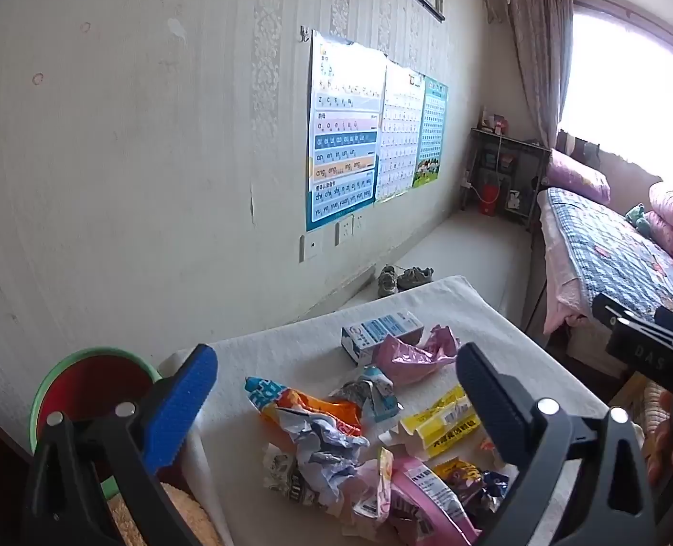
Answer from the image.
### At what distance from the camera does the spot at (476, 225) appear?
around 7.0 ft

### At what distance from the camera does the spot at (403, 71) appear?
around 3.2 ft

### At what distance from the camera does the spot at (380, 234) appear?
around 4.3 ft

### At what distance from the camera does the spot at (587, 268) appear?
around 1.9 ft

### At what distance from the camera does the spot at (470, 30) appear?
around 4.6 ft

### At what distance from the camera does the spot at (490, 191) appear?
around 7.4 ft

